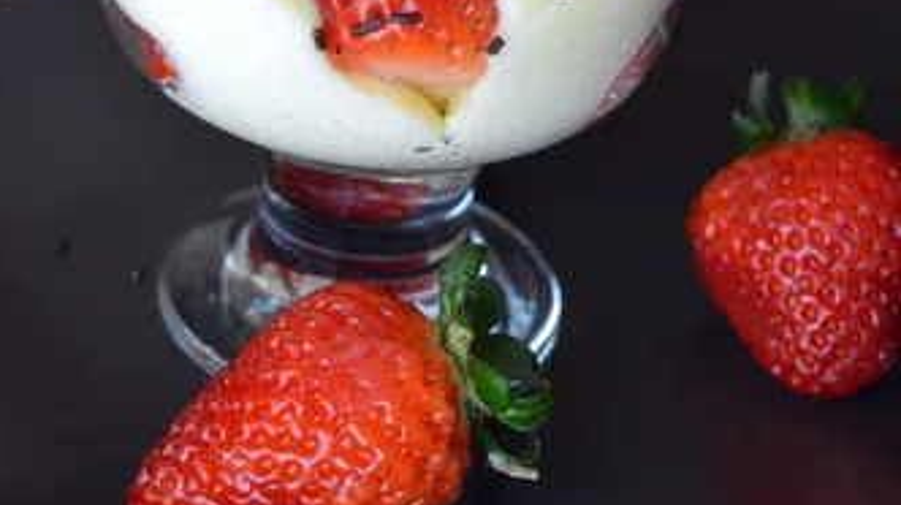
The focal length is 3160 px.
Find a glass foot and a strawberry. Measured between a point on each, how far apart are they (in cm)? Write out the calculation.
Glass foot: at (286, 270), depth ≈ 54.6 cm
Strawberry: at (346, 424), depth ≈ 45.9 cm
Offset across the image ≈ 1.6 cm
Depth offset = 54.6 − 45.9 = 8.7 cm
Straight-line distance = √(offset across the image² + depth offset²) = √(1.6² + 8.7²) = 8.8 cm
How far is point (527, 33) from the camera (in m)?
0.481
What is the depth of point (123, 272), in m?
0.528
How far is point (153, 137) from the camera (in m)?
0.566
